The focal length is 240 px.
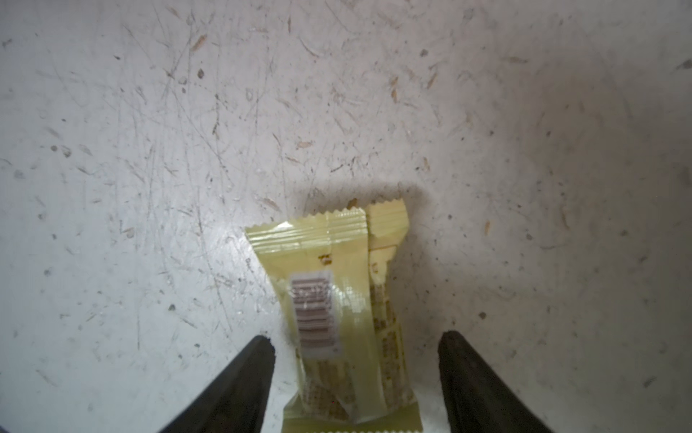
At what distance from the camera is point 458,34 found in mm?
101

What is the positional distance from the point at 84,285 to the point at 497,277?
0.20m

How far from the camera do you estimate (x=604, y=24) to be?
97 mm

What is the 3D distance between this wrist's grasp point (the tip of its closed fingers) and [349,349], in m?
0.02

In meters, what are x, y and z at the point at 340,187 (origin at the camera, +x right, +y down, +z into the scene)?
(-0.005, -0.010, 0.107)

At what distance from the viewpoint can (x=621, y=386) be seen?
10.3 centimetres

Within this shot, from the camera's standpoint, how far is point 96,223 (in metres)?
0.12

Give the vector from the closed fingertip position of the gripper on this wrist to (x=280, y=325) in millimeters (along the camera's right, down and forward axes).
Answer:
(-33, -1, 18)

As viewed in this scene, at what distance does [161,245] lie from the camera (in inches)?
4.53

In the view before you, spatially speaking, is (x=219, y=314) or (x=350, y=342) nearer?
(x=350, y=342)

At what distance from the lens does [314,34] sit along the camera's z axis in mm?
105

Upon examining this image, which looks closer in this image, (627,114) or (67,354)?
(627,114)

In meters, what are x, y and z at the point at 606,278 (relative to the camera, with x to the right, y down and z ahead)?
(0.107, 0.026, 0.101)

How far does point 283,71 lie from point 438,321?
124mm

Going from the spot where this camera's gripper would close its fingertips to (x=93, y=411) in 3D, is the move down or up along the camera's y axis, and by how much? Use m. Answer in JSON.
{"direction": "down", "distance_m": 0.043}

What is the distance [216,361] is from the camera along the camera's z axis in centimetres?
11.6

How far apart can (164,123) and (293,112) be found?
0.06 meters

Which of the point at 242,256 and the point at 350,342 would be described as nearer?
the point at 350,342

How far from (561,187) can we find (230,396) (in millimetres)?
143

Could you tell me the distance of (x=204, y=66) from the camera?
0.358 feet

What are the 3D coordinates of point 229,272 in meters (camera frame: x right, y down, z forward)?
(-0.057, 0.026, 0.113)

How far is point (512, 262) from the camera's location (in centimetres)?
10.4

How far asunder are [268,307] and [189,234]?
4.9cm

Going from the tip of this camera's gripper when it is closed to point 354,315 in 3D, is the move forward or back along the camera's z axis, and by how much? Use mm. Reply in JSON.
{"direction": "back", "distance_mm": 17}

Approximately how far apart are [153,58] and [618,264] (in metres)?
0.22
